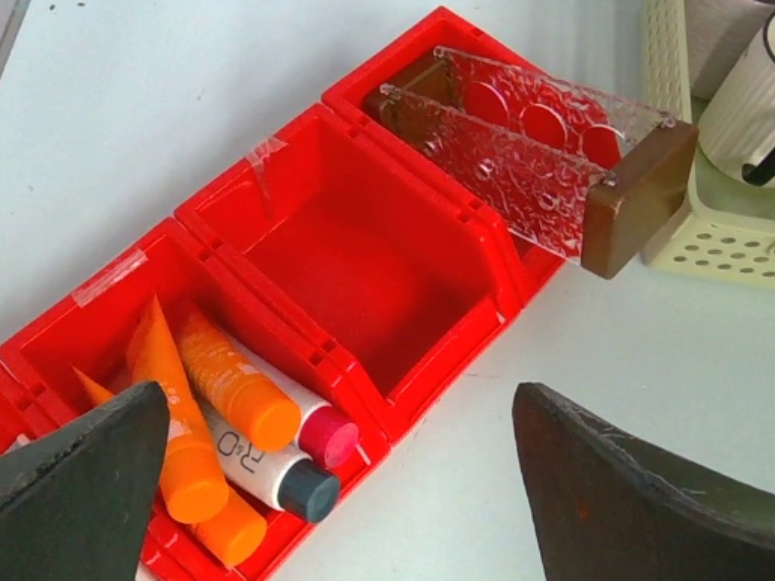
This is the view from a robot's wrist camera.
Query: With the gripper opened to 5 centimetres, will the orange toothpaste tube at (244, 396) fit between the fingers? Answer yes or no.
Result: yes
